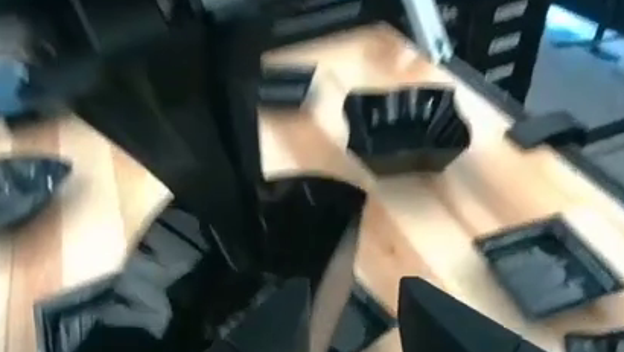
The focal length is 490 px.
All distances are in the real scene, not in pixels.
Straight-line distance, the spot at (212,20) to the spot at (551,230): 25.0 centimetres.
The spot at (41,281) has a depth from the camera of 32.4 centimetres.
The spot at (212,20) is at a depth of 14.3 centimetres.
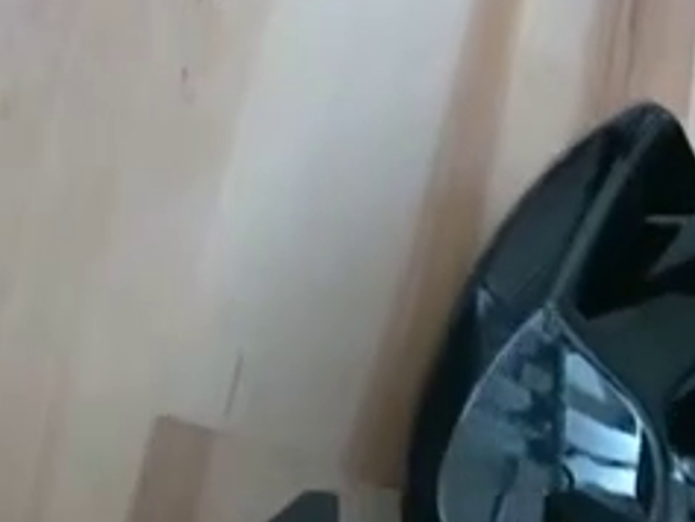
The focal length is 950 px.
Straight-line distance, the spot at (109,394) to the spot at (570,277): 6.4 centimetres.
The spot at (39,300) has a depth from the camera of 11.5 centimetres.
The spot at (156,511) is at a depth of 11.7 centimetres.
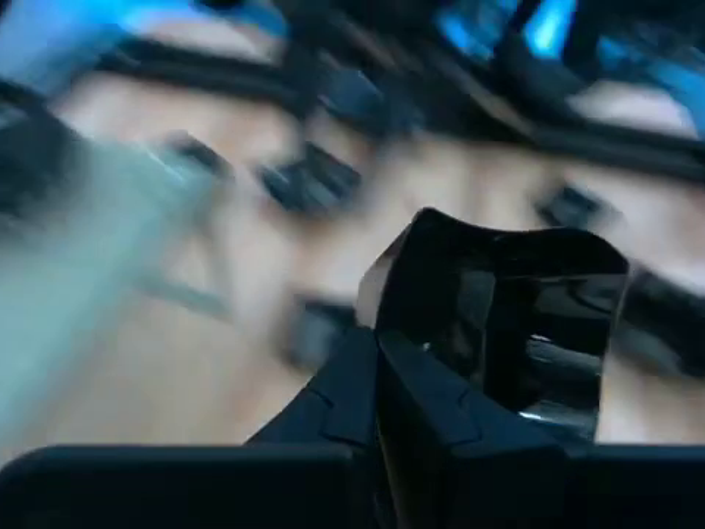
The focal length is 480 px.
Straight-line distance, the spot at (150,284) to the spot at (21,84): 32.8 centimetres.
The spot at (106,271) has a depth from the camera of 21.5 centimetres.
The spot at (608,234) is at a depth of 45.4 centimetres.
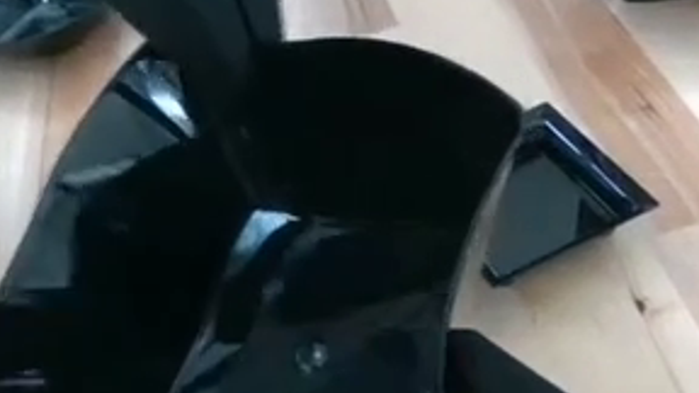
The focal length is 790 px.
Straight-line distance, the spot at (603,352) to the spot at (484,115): 13.0 centimetres.
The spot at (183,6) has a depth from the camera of 12.9 centimetres.
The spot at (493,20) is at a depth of 35.7 centimetres.
